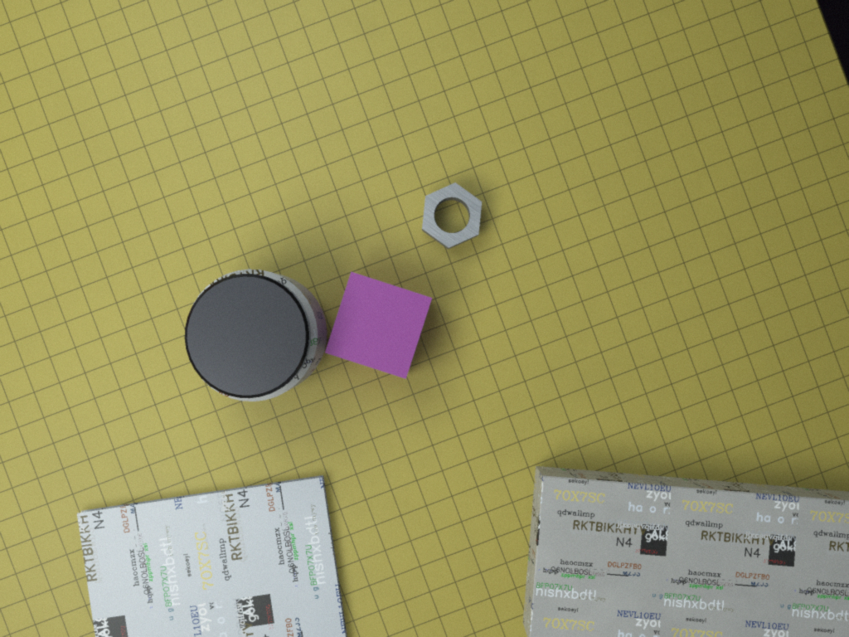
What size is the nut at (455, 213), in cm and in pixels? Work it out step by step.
True span: about 4.4 cm
Edges: (422, 229), (481, 202)
Apparent span = sqrt((481 - 422)^2 + (229 - 202)^2) = 65 px
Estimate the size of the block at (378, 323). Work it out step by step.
True span: about 5.5 cm
Edges: (365, 365), (391, 284)
Apparent span = sqrt((391 - 365)^2 + (365 - 284)^2) = 85 px
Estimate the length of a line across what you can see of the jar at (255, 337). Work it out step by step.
True span: about 8.0 cm
Edges: (255, 269), (255, 401)
Apparent span = 401 - 269 = 132 px
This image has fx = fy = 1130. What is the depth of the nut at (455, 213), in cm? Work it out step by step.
Distance from the camera = focal length * true span / apparent span = 1130 * 4.4 / 65 = 76.5 cm
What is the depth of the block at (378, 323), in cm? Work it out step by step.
Distance from the camera = focal length * true span / apparent span = 1130 * 5.5 / 85 = 73.1 cm
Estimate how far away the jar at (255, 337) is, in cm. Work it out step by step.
Distance from the camera = focal length * true span / apparent span = 1130 * 8.0 / 132 = 68.5 cm
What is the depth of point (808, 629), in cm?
73.6
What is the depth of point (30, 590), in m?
0.784
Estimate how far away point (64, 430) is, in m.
0.783
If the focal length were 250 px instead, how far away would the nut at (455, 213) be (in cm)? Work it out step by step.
Distance from the camera = focal length * true span / apparent span = 250 * 4.4 / 65 = 16.9 cm
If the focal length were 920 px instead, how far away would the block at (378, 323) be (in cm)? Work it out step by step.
Distance from the camera = focal length * true span / apparent span = 920 * 5.5 / 85 = 59.5 cm
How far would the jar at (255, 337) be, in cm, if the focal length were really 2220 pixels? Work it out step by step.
Distance from the camera = focal length * true span / apparent span = 2220 * 8.0 / 132 = 134.5 cm
